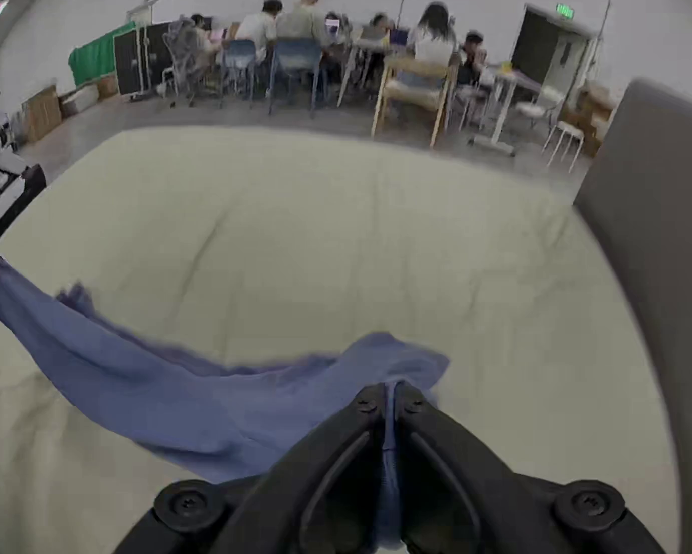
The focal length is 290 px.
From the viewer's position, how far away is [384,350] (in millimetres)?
375

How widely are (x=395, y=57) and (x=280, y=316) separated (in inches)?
86.50

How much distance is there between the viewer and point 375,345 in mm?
382

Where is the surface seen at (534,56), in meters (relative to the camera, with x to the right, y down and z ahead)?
(3.619, -4.507, 3.705)

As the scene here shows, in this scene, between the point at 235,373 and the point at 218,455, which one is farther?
the point at 235,373

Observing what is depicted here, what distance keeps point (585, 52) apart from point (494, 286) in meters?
6.297

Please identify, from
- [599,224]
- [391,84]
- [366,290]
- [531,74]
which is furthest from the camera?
[531,74]

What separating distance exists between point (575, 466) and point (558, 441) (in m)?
0.049

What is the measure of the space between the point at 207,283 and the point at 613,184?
985 mm

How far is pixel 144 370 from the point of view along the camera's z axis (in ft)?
1.009

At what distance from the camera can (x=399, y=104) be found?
2.780 metres

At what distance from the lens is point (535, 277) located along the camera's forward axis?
1.559 ft

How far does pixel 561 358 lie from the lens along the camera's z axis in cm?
35.7

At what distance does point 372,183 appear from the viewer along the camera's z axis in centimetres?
67.0

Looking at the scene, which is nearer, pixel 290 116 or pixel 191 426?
pixel 191 426

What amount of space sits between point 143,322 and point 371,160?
2.213 ft

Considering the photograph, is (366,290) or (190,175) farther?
(190,175)

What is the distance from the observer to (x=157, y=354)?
0.355 m

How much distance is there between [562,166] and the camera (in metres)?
2.316

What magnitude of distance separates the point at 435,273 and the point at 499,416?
0.259 metres

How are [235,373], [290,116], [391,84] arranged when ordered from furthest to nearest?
[290,116], [391,84], [235,373]

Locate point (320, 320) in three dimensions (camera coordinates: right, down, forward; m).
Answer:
(-0.037, 0.063, 0.409)

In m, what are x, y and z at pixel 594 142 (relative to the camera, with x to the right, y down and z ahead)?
(3.786, -2.120, 2.935)
